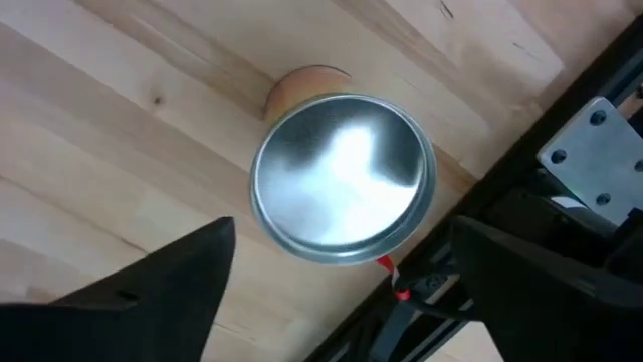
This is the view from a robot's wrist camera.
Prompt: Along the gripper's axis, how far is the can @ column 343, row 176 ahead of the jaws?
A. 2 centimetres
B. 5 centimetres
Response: A

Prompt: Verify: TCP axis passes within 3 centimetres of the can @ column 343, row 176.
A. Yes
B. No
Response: A

